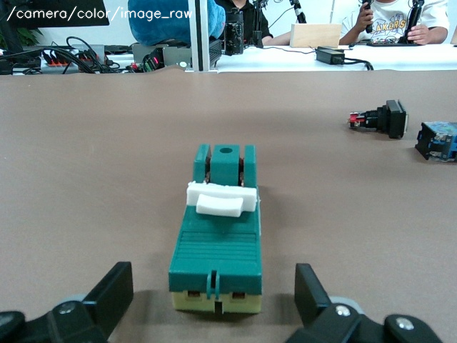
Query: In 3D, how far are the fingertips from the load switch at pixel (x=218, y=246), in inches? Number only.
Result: 1.4
